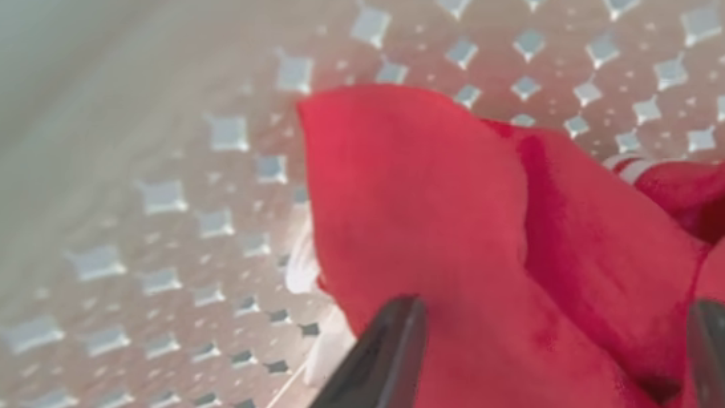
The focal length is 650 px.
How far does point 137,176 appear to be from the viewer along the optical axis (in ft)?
0.356

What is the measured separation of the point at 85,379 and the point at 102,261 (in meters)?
0.027

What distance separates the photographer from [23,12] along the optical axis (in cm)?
8.3

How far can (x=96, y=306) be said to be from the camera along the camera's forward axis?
11.8 cm

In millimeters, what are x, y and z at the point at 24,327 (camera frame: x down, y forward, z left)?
(19, 110, 49)

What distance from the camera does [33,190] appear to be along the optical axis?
0.321 feet

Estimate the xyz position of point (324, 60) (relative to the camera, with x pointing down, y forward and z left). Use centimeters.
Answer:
(-2.3, 11.5, 0.5)

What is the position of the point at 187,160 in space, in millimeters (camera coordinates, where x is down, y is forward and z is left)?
(-6, 113, 26)

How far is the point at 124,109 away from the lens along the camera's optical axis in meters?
0.100

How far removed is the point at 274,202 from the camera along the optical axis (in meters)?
0.135

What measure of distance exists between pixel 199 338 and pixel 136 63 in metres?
0.065

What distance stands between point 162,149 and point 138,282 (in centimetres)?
2.7

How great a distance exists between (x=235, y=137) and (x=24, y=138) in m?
0.032

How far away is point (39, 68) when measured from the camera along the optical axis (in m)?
0.088

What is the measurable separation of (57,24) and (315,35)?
0.036 meters

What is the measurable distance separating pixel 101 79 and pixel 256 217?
45 millimetres

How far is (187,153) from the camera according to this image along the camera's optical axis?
4.43 inches

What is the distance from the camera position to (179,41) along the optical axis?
9.8 centimetres
